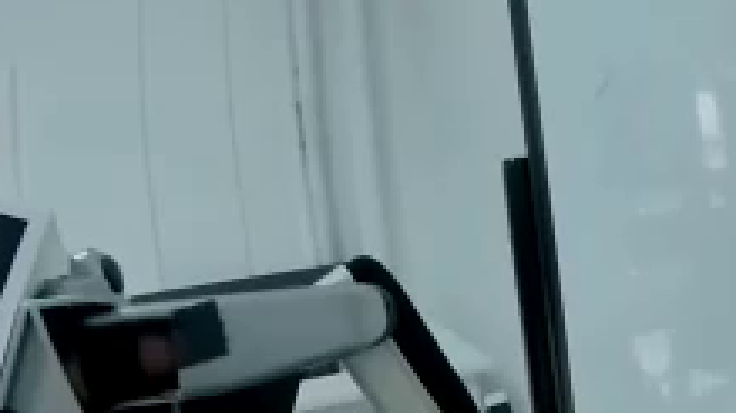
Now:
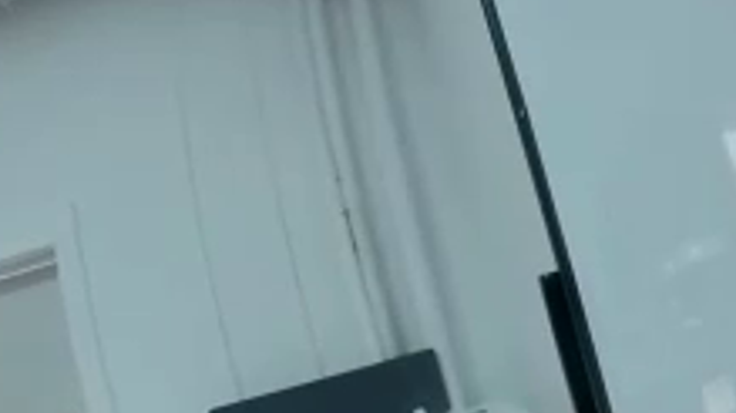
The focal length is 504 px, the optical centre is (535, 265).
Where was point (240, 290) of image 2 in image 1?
[176, 174]
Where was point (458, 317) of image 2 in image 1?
[400, 229]
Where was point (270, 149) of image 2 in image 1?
[227, 29]
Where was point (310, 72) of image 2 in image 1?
out of view
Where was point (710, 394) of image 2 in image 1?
[700, 312]
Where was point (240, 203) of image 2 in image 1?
[187, 82]
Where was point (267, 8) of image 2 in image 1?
out of view
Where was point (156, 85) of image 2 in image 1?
out of view
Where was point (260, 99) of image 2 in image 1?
out of view
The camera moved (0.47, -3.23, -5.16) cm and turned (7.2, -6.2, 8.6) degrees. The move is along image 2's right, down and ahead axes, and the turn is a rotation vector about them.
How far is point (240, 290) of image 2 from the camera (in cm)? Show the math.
Match in image 1: (176, 174)
Lens distortion: too large to triangulate
Depth by eye: about 171.6 cm
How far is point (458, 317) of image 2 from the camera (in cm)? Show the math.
Match in image 1: (400, 229)
Lens distortion: small
With the camera's turn undone = (400, 229) rotated by (-7.2, 6.2, -8.6) degrees = (458, 308)
Disparity in y = 308 - 317 = -9 px, too small to triangulate
Depth by eye: about 193.6 cm
